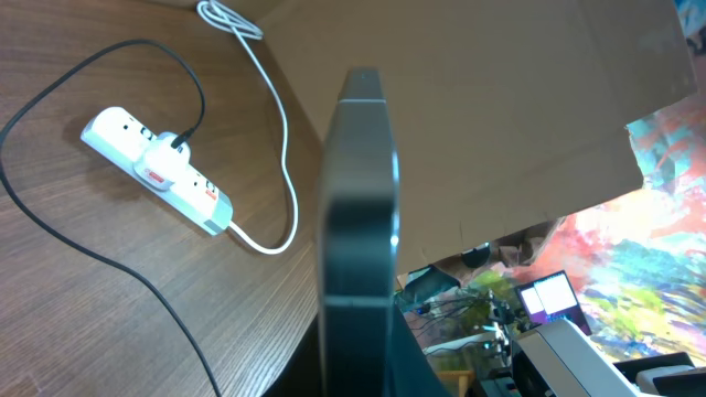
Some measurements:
What depth would a depth sensor at the camera report for the spot at x=569, y=248? I need it in millimeters. Just the number. 2417
What's the z-distance of the spot at x=198, y=165 from the camera? I need it in millimeters. Just the number. 543
In this picture, how far from the camera is the spot at x=671, y=189? I need it in millimeters. Just the number. 2160
